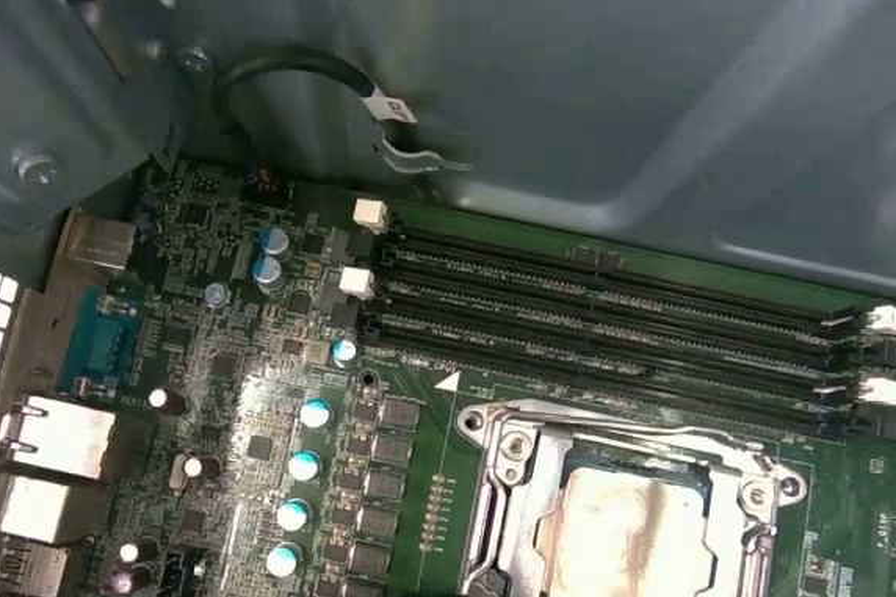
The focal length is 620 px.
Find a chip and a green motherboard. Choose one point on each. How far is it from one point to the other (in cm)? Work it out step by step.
Chip: at (400, 412), depth ≈ 17.6 cm
Green motherboard: at (246, 356), depth ≈ 18.3 cm
Difference across the image ≈ 4.8 cm
Depth difference = 18.3 - 17.6 = 0.7 cm
Distance = √(difference across the image² + depth difference²) = √(4.8² + 0.7²) = 4.9 cm
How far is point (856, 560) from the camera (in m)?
0.177
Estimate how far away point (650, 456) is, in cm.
17.6
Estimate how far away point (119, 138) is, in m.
0.130
